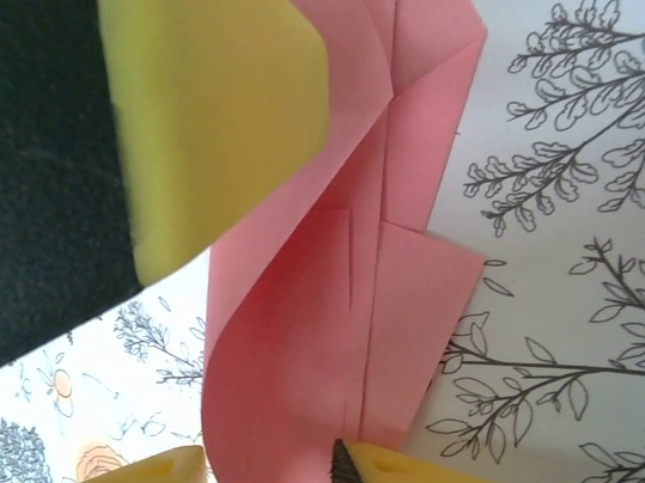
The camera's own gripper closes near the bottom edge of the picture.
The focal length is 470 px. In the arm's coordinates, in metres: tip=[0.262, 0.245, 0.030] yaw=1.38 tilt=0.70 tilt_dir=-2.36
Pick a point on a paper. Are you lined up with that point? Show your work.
Paper: at (320, 289)
Spot straight below the gripper: (308, 440)
Offset right in the picture ≈ 0.003 m
Offset up in the picture ≈ 0.034 m
Picture right, in the arm's axes = (cos(yaw), sin(yaw)) = (cos(1.38), sin(1.38)) = (0.190, 0.982)
Picture up, in the arm's axes = (-sin(yaw), cos(yaw)) = (-0.982, 0.190)
Move = offset right × picture right + offset up × picture up = 0.003 × (0.190, 0.982) + 0.034 × (-0.982, 0.190) = (-0.033, 0.009) m
Target = tip + move = (0.262, 0.245) + (-0.033, 0.009) = (0.229, 0.254) m
Length of the move = √((-0.033)² + 0.009²) = 0.034 m
Lined up (within 0.02 m)? 0.034 ≥ 0.02, so no
